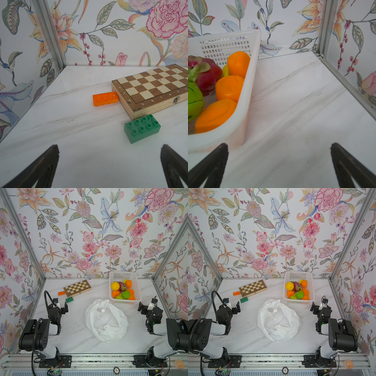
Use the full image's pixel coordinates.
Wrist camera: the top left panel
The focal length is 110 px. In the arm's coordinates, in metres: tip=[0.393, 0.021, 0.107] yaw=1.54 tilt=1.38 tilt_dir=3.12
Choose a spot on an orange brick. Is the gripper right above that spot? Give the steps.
Orange brick: pixel (105, 98)
Going straight down, the gripper lands at: (112, 186)
Offset right in the image ≈ -0.012 m
Offset up in the image ≈ 0.166 m
Image right, in the arm's axes = (cos(yaw), sin(yaw)) = (cos(1.54), sin(1.54)) = (0.031, 1.000)
Image up, in the arm's axes = (-sin(yaw), cos(yaw)) = (-1.000, 0.031)
Move = offset right * image right + offset up * image up = -0.012 * (0.031, 1.000) + 0.166 * (-1.000, 0.031) = (-0.166, -0.007) m
Goal = tip + move = (0.393, 0.021) + (-0.166, -0.007) = (0.227, 0.014) m
Distance to move = sqrt((-0.166)^2 + (-0.007)^2) = 0.166 m
Lined up (within 0.02 m)? 0.166 >= 0.02, so no
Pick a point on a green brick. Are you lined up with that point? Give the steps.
Green brick: pixel (142, 128)
Going straight down, the gripper lands at: (112, 186)
Offset right in the image ≈ 0.060 m
Offset up in the image ≈ 0.074 m
Image right, in the arm's axes = (cos(yaw), sin(yaw)) = (cos(1.54), sin(1.54)) = (0.031, 1.000)
Image up, in the arm's axes = (-sin(yaw), cos(yaw)) = (-1.000, 0.031)
Move = offset right * image right + offset up * image up = 0.060 * (0.031, 1.000) + 0.074 * (-1.000, 0.031) = (-0.072, 0.062) m
Goal = tip + move = (0.393, 0.021) + (-0.072, 0.062) = (0.321, 0.083) m
Distance to move = sqrt((-0.072)^2 + 0.062^2) = 0.095 m
Lined up (within 0.02 m)? 0.095 >= 0.02, so no
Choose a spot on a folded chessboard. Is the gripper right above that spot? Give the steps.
Folded chessboard: pixel (161, 88)
Going straight down, the gripper lands at: (112, 186)
Offset right in the image ≈ 0.132 m
Offset up in the image ≈ 0.175 m
Image right, in the arm's axes = (cos(yaw), sin(yaw)) = (cos(1.54), sin(1.54)) = (0.031, 1.000)
Image up, in the arm's axes = (-sin(yaw), cos(yaw)) = (-1.000, 0.031)
Move = offset right * image right + offset up * image up = 0.132 * (0.031, 1.000) + 0.175 * (-1.000, 0.031) = (-0.171, 0.137) m
Goal = tip + move = (0.393, 0.021) + (-0.171, 0.137) = (0.222, 0.158) m
Distance to move = sqrt((-0.171)^2 + 0.137^2) = 0.219 m
Lined up (within 0.02 m)? 0.219 >= 0.02, so no
